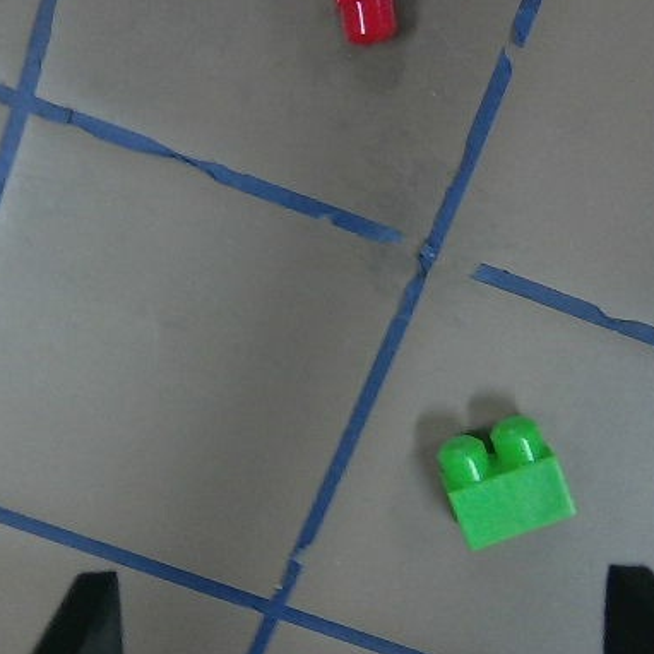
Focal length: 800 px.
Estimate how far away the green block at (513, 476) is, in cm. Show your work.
Real size ~ 6.2 cm
Endpoints: (448, 500), (556, 461)
Size in the image = sqrt((556 - 448)**2 + (500 - 461)**2) = 115 px
Distance from the camera = focal length * real size / size in the image = 800 * 6.2 / 115 = 43.1 cm
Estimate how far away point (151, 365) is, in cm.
46.1
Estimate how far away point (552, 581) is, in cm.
48.4
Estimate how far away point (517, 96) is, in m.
0.43
